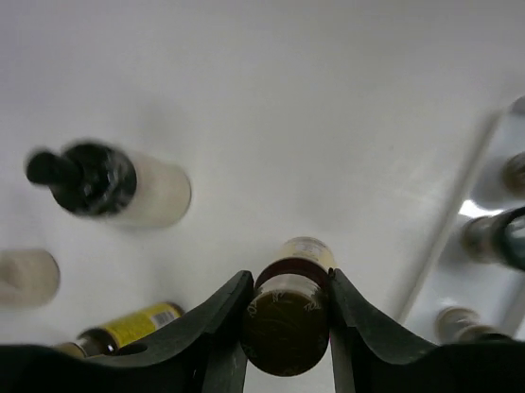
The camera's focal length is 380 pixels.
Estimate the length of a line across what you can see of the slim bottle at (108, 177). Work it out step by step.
Physical size: about 5.2 cm
Edges: (101, 218), (115, 147)
Size in the image = sqrt((115 - 101)^2 + (218 - 147)^2) = 72 px
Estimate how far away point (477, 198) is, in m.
0.310
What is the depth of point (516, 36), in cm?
30.7
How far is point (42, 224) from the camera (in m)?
0.376
